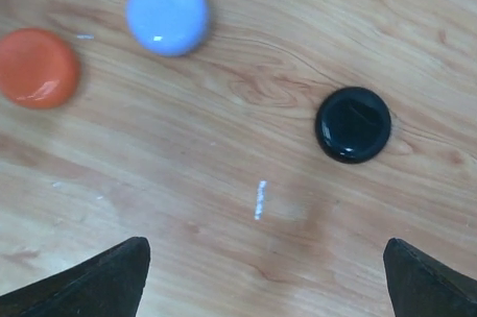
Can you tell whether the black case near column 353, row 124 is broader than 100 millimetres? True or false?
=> false
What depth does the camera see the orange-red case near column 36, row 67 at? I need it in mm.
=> about 242 millimetres
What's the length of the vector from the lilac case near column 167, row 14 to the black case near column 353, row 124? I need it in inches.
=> about 5.2 inches
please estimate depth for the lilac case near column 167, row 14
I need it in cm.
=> about 24.5 centimetres
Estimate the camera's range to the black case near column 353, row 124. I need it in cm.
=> about 25.3 centimetres
